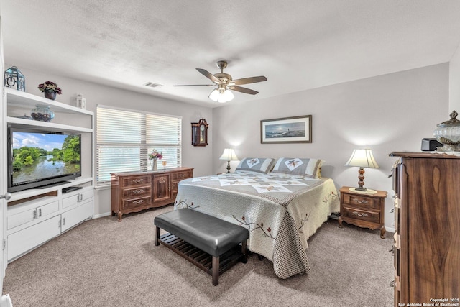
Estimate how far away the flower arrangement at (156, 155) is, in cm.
400.4
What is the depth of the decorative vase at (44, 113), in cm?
260.7
